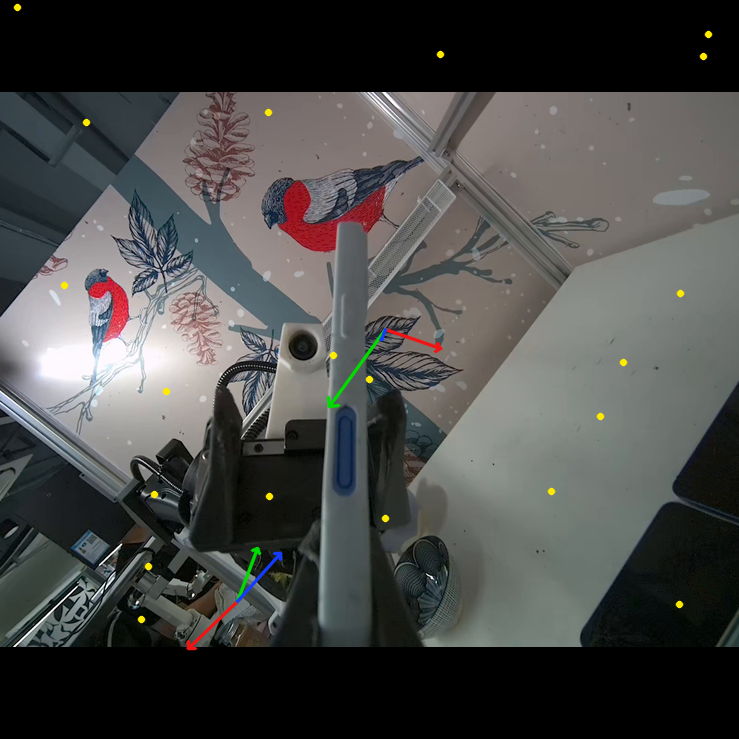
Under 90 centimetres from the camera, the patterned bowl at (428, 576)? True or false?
True.
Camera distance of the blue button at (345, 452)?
8 centimetres.
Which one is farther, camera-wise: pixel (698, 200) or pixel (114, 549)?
Pixel (114, 549).
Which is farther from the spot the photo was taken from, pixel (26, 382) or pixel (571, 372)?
Pixel (26, 382).
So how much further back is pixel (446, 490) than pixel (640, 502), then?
26 centimetres.
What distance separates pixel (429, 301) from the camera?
78 centimetres.
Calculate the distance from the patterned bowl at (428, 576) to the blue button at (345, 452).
46 centimetres.
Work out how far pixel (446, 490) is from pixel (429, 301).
41 centimetres.
